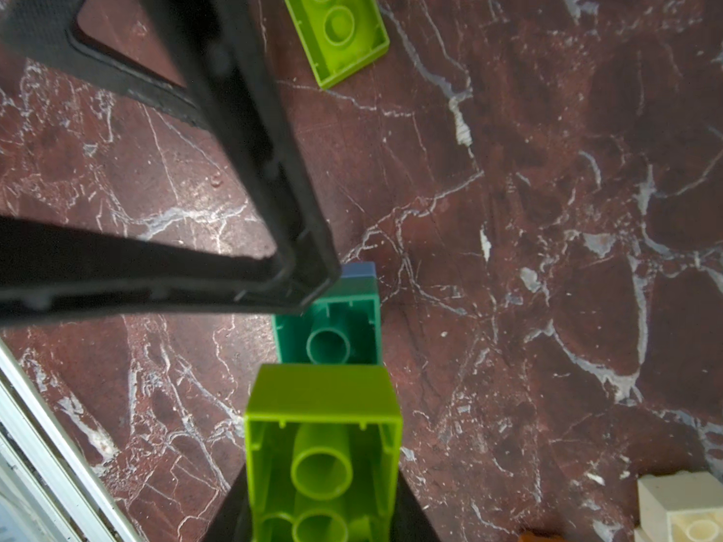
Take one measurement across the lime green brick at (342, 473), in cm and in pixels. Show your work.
True size ≈ 3.1 cm
Edge pixels: (247, 473), (397, 473)
Size in the image = 397 - 247 = 150 px
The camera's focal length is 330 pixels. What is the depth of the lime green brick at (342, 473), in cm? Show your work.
Depth = focal length · true size / size in the image = 330 · 3.1 / 150 = 6.8 cm
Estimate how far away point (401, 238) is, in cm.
16.6
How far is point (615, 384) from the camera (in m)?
0.170
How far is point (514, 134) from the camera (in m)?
0.147
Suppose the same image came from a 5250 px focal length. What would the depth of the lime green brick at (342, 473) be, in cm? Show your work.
Depth = focal length · true size / size in the image = 5250 · 3.1 / 150 = 108.5 cm
